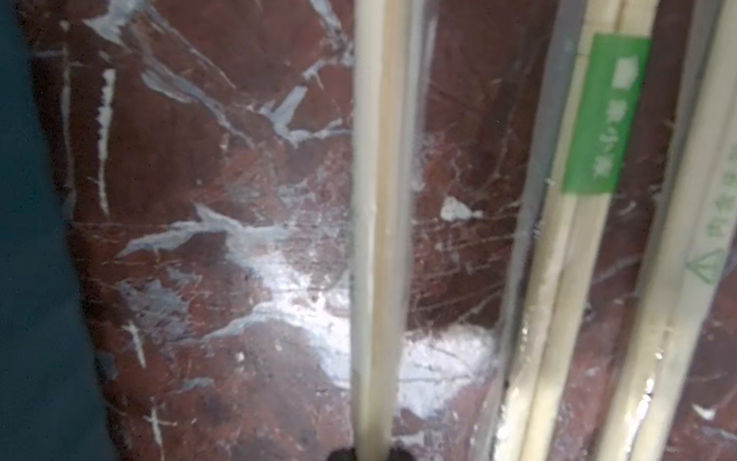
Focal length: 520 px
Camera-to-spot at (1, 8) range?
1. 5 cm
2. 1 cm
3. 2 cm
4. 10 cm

4. 10 cm

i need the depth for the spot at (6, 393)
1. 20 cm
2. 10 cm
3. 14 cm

2. 10 cm

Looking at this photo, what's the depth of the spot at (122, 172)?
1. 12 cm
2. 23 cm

1. 12 cm

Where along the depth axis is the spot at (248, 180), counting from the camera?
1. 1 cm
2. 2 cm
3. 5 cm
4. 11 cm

4. 11 cm

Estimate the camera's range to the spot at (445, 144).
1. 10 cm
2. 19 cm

1. 10 cm

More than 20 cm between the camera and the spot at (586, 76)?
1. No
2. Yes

1. No

